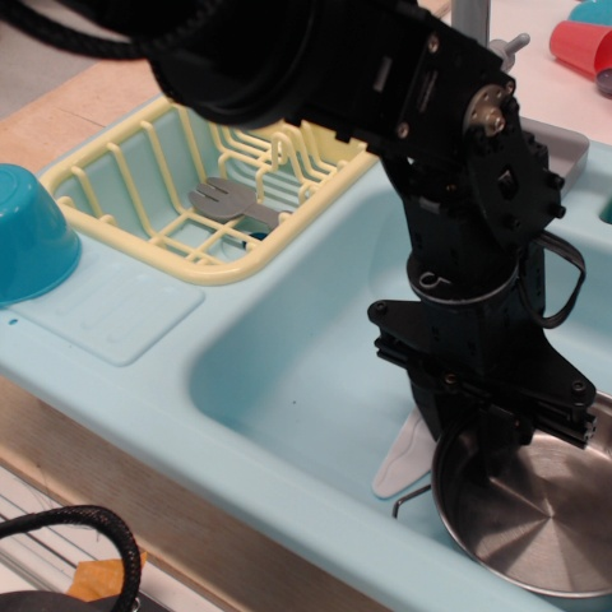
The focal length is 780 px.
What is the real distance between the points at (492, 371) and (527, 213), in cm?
7.0
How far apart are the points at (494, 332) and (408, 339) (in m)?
0.045
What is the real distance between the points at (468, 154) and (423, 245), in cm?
5.2
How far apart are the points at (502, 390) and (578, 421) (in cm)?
3.3
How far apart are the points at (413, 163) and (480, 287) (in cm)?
4.8
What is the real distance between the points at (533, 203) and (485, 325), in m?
0.049
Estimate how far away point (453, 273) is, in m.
0.264
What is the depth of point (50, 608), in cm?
26.2
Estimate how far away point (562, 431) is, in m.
0.301
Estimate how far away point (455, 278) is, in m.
0.265
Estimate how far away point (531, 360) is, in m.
0.298
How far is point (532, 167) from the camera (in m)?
0.244
